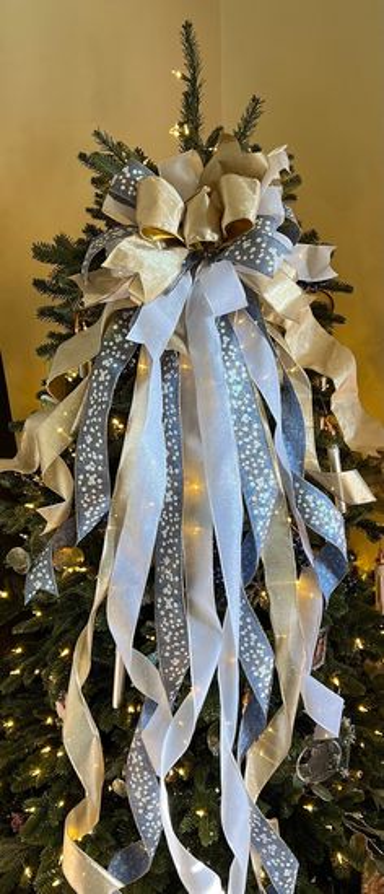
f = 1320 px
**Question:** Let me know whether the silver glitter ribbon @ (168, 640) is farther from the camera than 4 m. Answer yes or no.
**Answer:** No.

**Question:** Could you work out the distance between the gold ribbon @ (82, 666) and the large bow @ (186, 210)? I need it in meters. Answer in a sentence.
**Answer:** The direct distance between the gold ribbon @ (82, 666) and the large bow @ (186, 210) works out to 0.88 m.

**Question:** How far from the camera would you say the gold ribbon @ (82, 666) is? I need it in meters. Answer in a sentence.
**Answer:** The gold ribbon @ (82, 666) lies at roughly 2.51 m from the camera.

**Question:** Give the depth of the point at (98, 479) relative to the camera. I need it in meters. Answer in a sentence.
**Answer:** The z-distance from the camera to the point at (98, 479) is 2.48 m.

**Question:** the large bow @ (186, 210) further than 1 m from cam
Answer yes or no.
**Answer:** Yes.

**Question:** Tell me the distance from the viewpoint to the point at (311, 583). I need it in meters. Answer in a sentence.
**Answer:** The point at (311, 583) is at a depth of 2.56 m.

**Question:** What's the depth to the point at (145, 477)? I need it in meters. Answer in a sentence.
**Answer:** Measured from the camera, the point at (145, 477) is 2.43 m away.

